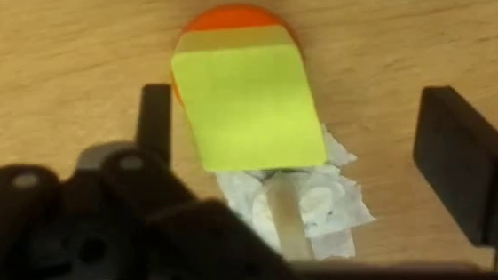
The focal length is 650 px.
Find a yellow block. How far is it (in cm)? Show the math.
Location: (239, 66)
Edges: (187, 116), (307, 83)
Span in pixels = sqrt((307 - 187)**2 + (116 - 83)**2) = 124 px
True span ~ 2.7 cm
Distance from the camera = focal length * true span / span in pixels = 650 * 2.7 / 124 = 14.2 cm
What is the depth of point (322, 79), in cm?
19.8
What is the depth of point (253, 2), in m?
0.196
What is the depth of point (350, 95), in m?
0.198
